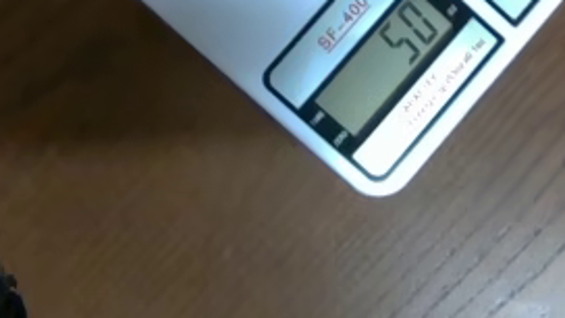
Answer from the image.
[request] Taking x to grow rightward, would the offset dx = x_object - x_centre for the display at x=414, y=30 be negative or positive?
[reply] positive
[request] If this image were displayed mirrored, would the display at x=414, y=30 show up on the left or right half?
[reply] left
